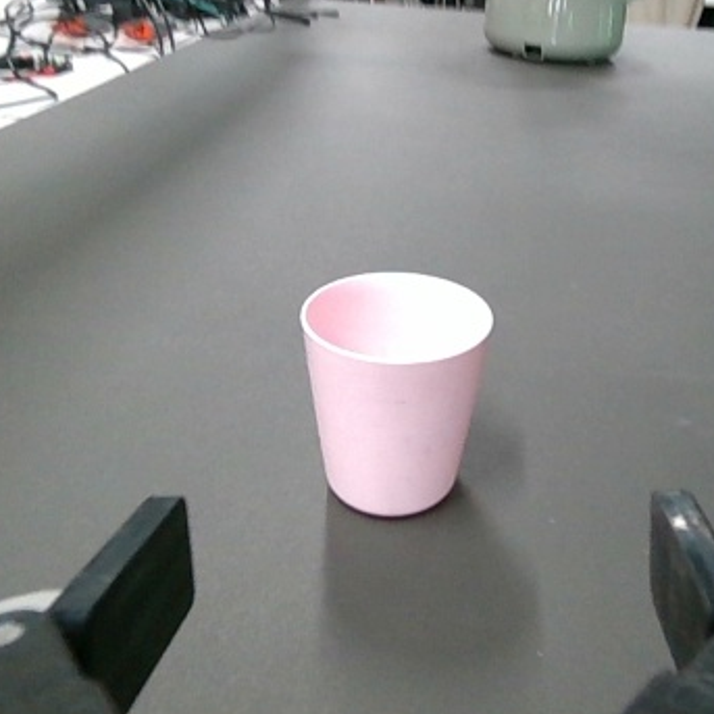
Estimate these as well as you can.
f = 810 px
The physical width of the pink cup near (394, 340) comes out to sixty-four millimetres.
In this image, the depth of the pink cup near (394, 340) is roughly three hundred fifty-eight millimetres.
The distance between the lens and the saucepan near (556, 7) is one thousand three hundred two millimetres.
